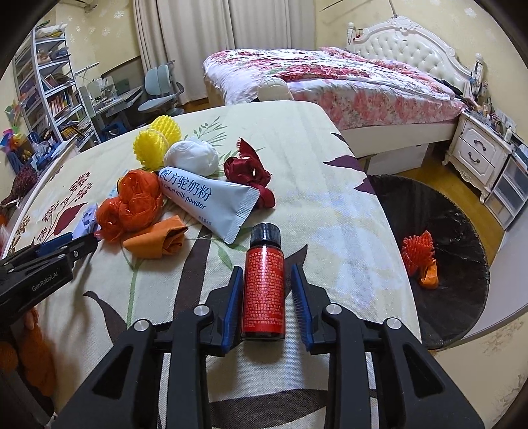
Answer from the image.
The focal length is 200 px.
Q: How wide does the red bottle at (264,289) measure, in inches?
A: 0.9 in
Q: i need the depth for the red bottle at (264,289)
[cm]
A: 10.1 cm
